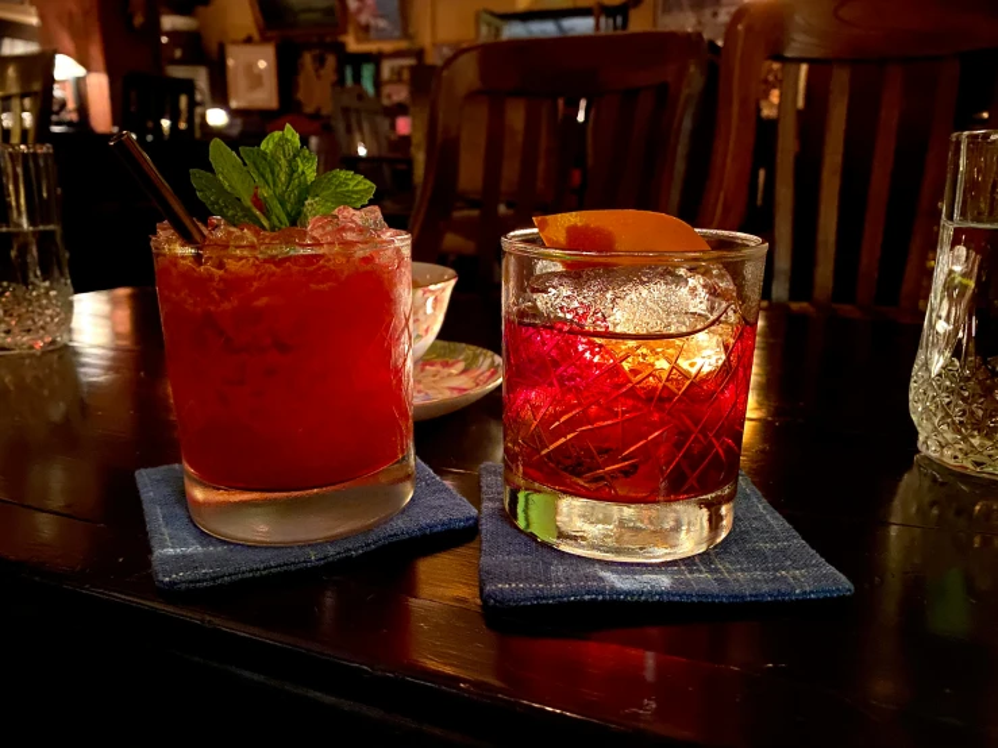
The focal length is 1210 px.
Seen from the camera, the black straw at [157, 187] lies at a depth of 38.3 cm.
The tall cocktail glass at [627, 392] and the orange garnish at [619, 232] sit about 5.2 cm from each other.
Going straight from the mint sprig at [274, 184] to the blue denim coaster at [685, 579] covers 18.2 cm.
